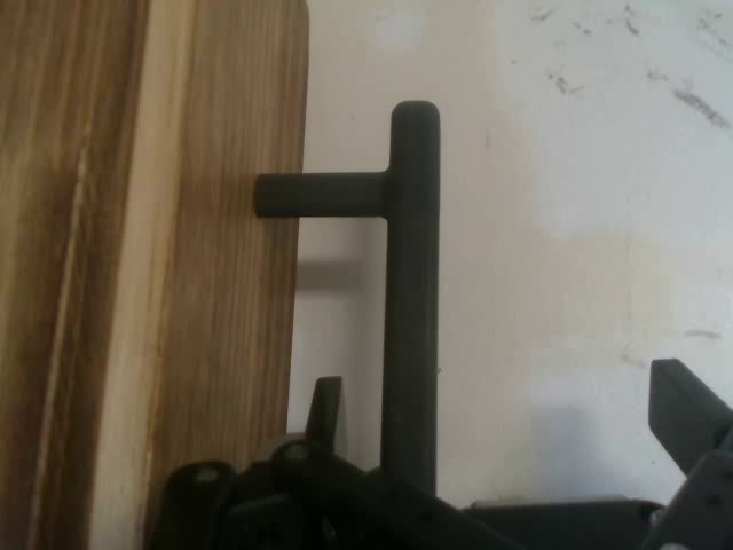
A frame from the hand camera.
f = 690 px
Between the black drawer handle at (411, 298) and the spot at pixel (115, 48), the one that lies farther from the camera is the black drawer handle at (411, 298).
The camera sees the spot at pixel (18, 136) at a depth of 14.5 cm.
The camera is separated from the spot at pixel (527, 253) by 26.0 cm.
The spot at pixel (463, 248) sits 26.4 cm from the camera.
